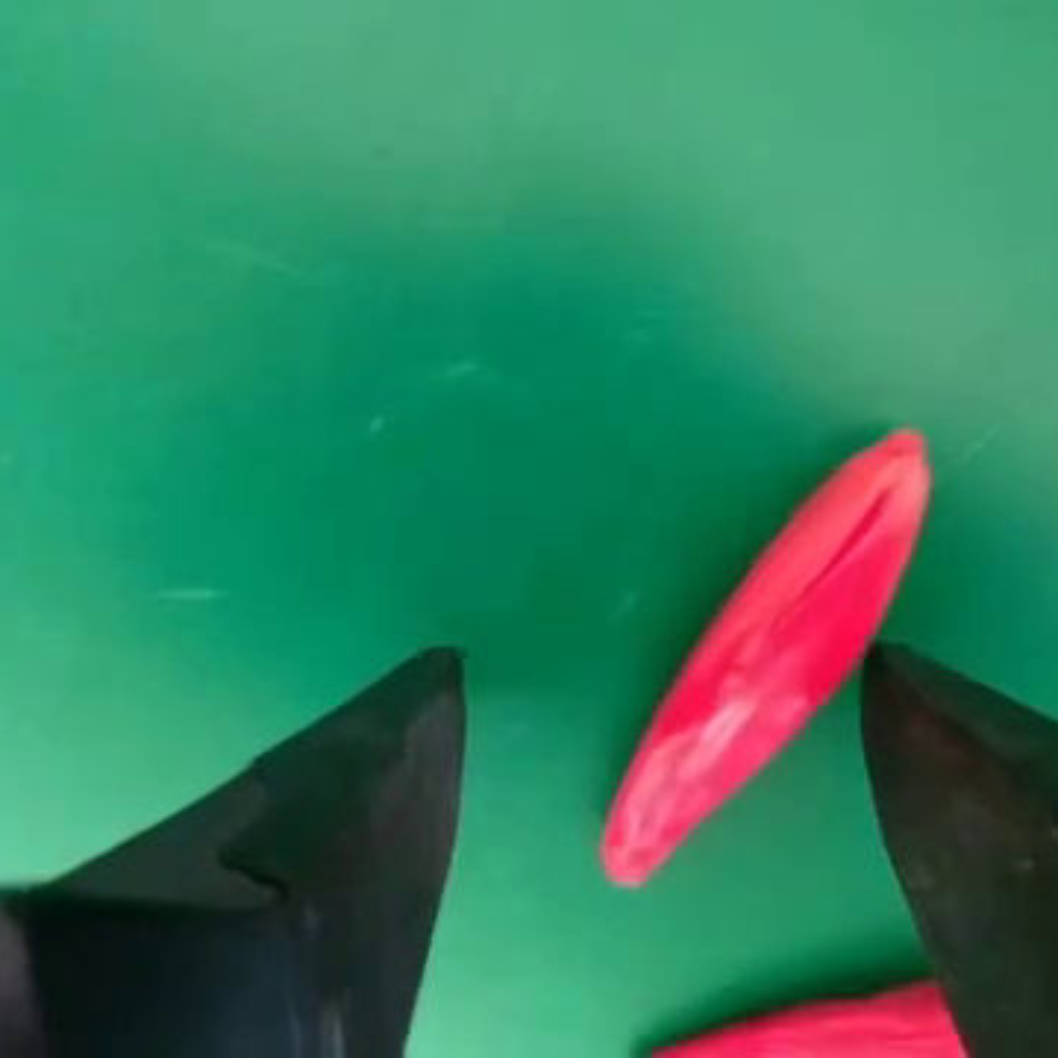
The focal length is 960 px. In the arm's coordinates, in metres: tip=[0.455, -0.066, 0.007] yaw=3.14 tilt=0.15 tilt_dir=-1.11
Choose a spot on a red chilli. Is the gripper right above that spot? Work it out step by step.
Red chilli: at (774, 653)
Going straight down, the gripper lands at: (668, 671)
Gap right in the picture: about 0.012 m
Gap up in the picture: about 0.004 m
Picture right, in the arm's axes = (cos(yaw), sin(yaw)) = (cos(3.14), sin(3.14)) = (-1.000, 0.002)
Picture up, in the arm's axes = (-sin(yaw), cos(yaw)) = (-0.002, -1.000)
Move = gap right * picture right + gap up * picture up = 0.012 * (-1.000, 0.002) + 0.004 * (-0.002, -1.000) = (-0.012, -0.004) m
Target = tip + move = (0.455, -0.066) + (-0.012, -0.004) = (0.443, -0.070) m
Length of the move = sqrt((-0.012)^2 + (-0.004)^2) = 0.013 m
Lined up (within 0.02 m)? 0.013 < 0.02, so yes
